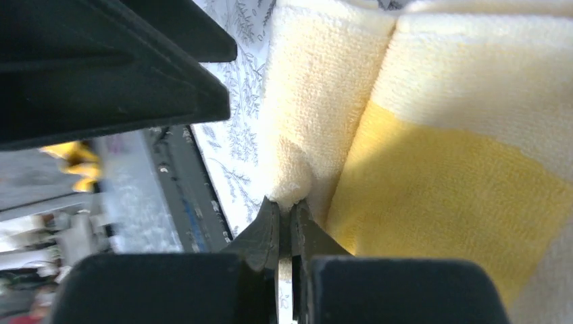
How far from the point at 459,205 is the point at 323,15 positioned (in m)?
0.087

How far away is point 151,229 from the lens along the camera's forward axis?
432 mm

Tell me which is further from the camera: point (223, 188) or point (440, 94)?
point (223, 188)

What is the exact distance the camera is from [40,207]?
5.482ft

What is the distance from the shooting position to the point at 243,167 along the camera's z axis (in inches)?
8.96

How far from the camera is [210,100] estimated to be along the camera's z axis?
0.103 m

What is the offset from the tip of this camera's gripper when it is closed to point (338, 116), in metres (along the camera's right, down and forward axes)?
(0.022, -0.038, -0.025)

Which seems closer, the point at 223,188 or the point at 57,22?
the point at 57,22

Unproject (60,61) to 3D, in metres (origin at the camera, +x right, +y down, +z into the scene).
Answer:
(-0.068, -0.031, 0.086)

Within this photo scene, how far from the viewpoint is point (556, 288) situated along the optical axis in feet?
0.300

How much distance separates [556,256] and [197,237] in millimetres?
291

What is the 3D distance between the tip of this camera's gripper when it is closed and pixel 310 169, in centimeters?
2.6

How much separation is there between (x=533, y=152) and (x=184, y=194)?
0.978 ft

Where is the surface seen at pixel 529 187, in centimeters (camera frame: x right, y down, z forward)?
(7.7, 0.7, 9.3)

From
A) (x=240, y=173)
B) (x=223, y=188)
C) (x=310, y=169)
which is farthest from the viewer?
(x=223, y=188)

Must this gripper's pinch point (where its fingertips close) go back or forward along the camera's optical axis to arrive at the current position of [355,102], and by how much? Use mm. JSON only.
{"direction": "back", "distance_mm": 25}

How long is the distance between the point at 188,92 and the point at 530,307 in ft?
0.443

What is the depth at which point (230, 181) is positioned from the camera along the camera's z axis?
246 mm

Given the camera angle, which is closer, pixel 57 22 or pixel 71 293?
pixel 71 293

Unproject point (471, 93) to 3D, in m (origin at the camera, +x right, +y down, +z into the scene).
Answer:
(0.063, -0.025, 0.100)

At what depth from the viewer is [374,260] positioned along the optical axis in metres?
0.034

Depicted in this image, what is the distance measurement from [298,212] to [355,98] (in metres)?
0.054

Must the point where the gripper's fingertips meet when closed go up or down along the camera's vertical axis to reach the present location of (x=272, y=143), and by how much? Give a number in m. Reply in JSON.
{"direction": "up", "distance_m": 0.027}

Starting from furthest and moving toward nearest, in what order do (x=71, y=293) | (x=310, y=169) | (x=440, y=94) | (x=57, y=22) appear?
(x=310, y=169)
(x=440, y=94)
(x=57, y=22)
(x=71, y=293)

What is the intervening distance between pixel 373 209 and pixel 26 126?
13.2 centimetres

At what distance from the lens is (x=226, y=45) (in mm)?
174

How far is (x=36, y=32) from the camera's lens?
8.2cm
